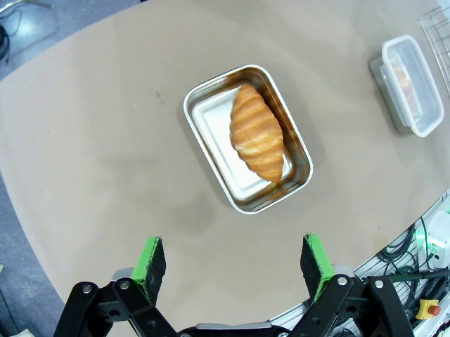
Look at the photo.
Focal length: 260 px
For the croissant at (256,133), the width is 7.0 cm.
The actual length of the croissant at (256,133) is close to 11.5 cm.
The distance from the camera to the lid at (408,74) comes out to 42.1 cm.
